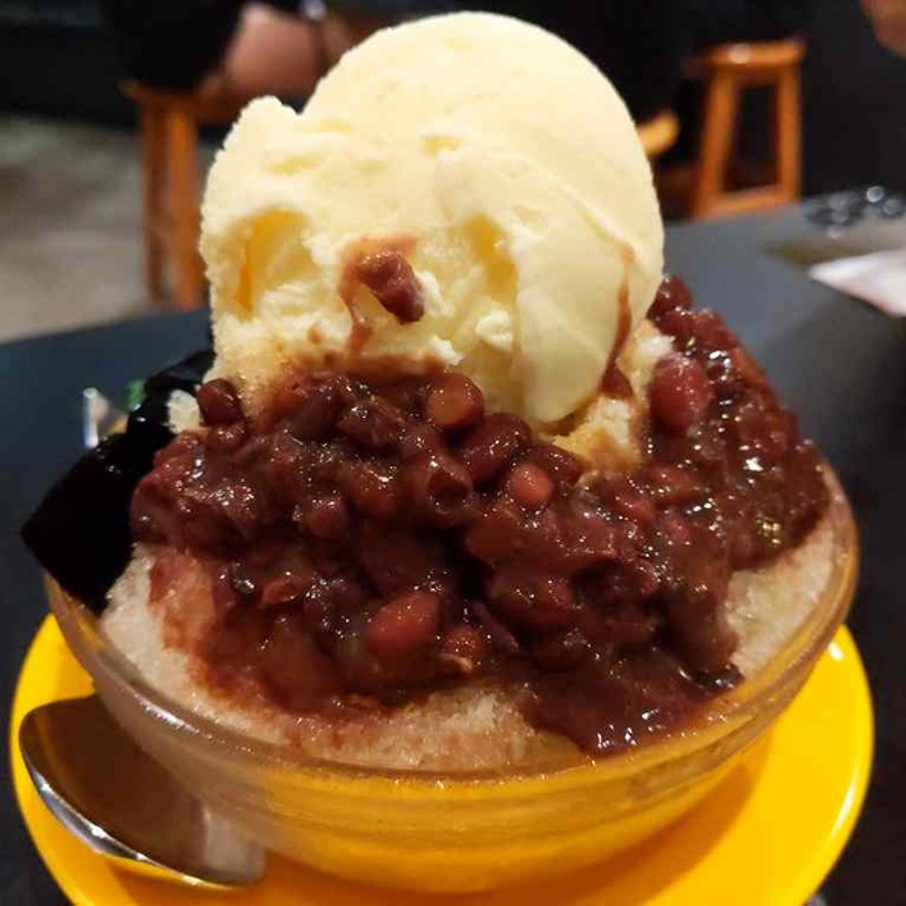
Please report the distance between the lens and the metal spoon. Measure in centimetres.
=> Around 29.9 centimetres.
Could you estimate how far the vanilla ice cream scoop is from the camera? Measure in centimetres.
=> Around 28.7 centimetres.
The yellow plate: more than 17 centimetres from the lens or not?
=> Yes.
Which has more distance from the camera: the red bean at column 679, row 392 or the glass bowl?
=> The red bean.
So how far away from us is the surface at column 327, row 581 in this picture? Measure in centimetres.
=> Around 27.8 centimetres.
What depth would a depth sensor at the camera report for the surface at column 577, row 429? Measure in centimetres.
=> Around 29.5 centimetres.
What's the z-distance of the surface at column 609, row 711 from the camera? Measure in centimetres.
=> Around 27.0 centimetres.
